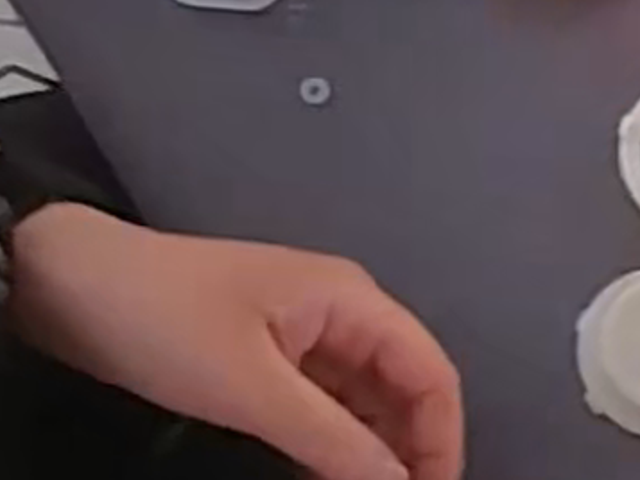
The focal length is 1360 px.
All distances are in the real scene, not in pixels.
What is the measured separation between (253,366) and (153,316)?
29 millimetres

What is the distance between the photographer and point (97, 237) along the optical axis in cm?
37.7

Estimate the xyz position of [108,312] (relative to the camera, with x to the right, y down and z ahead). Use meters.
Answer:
(-0.055, 0.019, 0.363)

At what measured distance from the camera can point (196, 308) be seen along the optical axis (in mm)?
359

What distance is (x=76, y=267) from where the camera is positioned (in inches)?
14.33

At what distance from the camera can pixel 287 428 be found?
1.179 feet

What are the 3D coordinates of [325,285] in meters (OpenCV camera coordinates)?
(0.001, 0.012, 0.368)

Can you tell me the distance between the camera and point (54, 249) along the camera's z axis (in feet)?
1.202

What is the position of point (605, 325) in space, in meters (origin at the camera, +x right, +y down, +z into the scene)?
(0.090, 0.027, 0.423)

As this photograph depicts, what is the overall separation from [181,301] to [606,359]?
141 mm

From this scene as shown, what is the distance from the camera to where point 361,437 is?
0.359 meters

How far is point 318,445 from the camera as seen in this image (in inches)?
14.16

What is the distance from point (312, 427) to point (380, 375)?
0.091ft

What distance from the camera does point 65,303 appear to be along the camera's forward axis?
0.367 m

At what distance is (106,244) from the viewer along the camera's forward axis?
0.374 m
